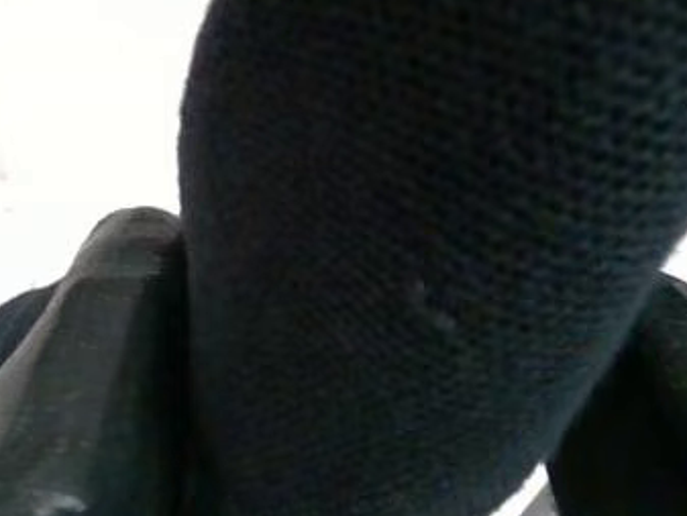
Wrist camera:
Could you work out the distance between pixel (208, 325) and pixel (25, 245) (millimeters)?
roughly 776mm
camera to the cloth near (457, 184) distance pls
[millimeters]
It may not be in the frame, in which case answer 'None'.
Its depth is about 52mm.
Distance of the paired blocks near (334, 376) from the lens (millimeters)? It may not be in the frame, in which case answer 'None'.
None
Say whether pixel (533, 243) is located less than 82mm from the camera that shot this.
yes
